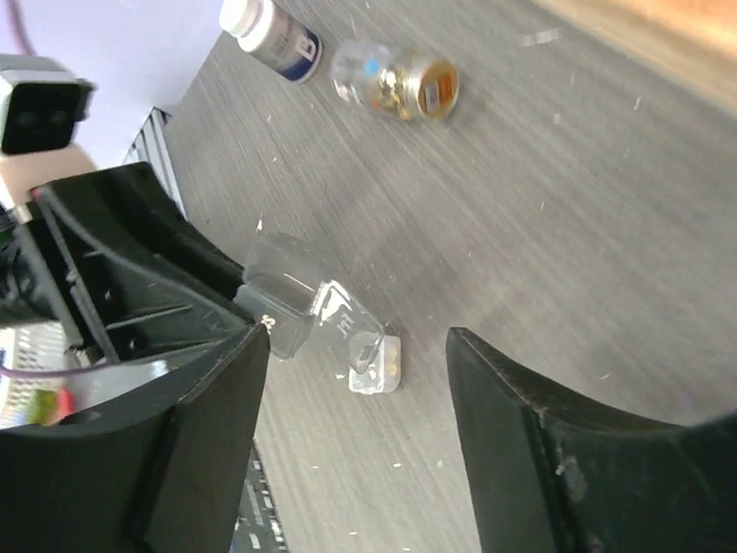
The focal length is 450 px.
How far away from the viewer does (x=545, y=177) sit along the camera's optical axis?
269mm

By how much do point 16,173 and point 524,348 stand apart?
282 mm

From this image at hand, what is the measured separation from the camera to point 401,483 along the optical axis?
293 millimetres

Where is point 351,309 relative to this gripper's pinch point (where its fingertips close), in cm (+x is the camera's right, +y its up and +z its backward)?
(-0.3, 0.4, -7.0)

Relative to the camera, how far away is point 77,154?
253 millimetres

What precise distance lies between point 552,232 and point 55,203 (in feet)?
0.849

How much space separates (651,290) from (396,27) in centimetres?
29.3

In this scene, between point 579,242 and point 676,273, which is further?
point 579,242

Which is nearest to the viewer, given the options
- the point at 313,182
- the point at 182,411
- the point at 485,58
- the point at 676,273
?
the point at 182,411

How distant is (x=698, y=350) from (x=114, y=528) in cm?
23.6

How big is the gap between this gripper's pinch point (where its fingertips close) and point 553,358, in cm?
14.6

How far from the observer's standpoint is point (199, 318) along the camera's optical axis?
0.754ft

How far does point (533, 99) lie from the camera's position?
11.15 inches

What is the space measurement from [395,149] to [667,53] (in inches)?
7.18

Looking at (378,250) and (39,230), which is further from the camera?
(378,250)

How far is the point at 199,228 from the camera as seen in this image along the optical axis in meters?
0.537

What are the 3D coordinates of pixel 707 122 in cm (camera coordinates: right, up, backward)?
(16.9, 7.8, -21.9)

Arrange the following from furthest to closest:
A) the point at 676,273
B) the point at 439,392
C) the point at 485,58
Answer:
the point at 485,58 > the point at 439,392 > the point at 676,273

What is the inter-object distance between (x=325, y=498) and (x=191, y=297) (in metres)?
0.194

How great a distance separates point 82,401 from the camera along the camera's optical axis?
0.664 m

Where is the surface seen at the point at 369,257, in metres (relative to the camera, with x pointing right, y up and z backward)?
(0.005, 0.019, -0.350)

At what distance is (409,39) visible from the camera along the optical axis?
36.6 centimetres

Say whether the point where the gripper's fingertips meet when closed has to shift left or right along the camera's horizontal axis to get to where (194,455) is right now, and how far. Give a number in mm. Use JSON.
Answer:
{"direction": "left", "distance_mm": 31}

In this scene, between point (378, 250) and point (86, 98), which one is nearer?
point (86, 98)

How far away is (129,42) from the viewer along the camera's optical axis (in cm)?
62.0

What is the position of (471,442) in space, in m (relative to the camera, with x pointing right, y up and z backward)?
(0.028, -0.041, -0.115)

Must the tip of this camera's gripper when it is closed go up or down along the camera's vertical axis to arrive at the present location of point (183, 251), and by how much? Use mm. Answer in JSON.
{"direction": "up", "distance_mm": 35}
